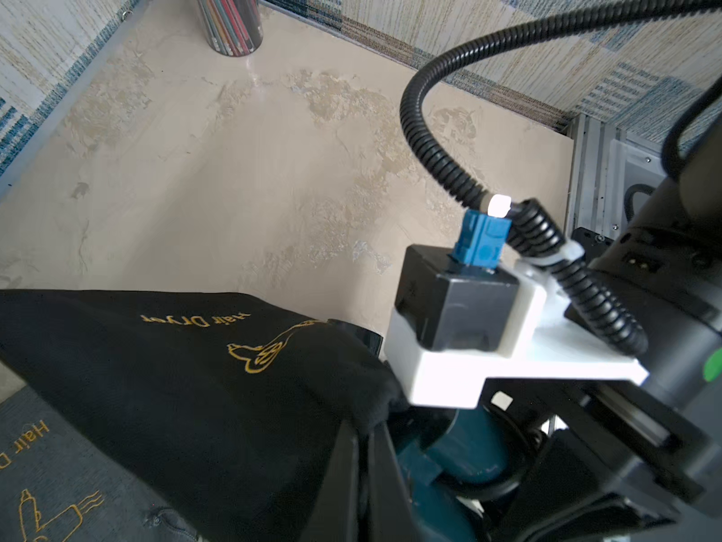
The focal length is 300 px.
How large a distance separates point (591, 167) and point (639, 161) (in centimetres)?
9.7

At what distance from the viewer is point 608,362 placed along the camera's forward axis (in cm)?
10.3

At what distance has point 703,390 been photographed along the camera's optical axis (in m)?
0.112

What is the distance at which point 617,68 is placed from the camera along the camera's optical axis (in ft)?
1.417

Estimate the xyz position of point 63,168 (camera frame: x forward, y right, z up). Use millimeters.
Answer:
(386, -374, 122)

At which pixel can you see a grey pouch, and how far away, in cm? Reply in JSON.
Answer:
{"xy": [19, 478], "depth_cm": 30.2}

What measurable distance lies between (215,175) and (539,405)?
42.8cm

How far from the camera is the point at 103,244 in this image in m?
0.370

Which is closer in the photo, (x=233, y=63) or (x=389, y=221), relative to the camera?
(x=389, y=221)

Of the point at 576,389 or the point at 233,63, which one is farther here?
the point at 233,63

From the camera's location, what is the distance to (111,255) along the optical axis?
1.206 feet

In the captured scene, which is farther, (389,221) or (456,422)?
(389,221)

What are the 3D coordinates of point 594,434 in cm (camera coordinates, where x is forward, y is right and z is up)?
(11.0, 8.5, -5.6)

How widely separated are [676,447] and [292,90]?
519mm

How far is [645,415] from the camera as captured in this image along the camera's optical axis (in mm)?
104

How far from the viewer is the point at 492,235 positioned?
0.316ft

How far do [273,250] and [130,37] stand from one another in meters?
0.375

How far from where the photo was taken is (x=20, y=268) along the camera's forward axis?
352 mm
